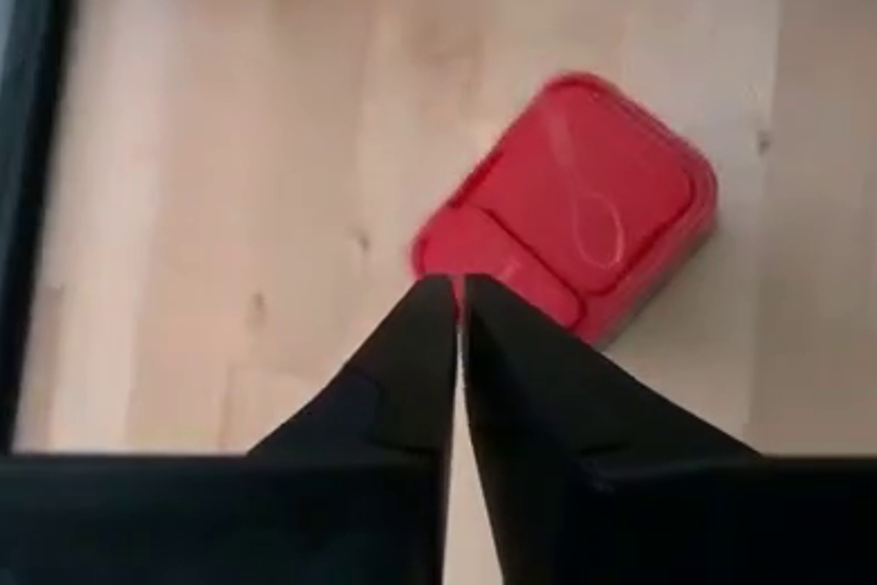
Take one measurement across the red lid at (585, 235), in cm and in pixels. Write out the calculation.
Actual size ~ 4.7 cm
Edge pixels: (489, 154), (650, 290)
Size in the image = sqrt((650 - 489)**2 + (290 - 154)**2) = 211 px
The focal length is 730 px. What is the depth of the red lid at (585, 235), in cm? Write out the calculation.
Distance = focal length * actual size / size in the image = 730 * 4.7 / 211 = 16.3 cm
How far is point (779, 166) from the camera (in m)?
0.219
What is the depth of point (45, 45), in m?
0.335
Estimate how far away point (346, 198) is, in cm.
27.7
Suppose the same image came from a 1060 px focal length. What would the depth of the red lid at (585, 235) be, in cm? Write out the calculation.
Distance = focal length * actual size / size in the image = 1060 * 4.7 / 211 = 23.6 cm
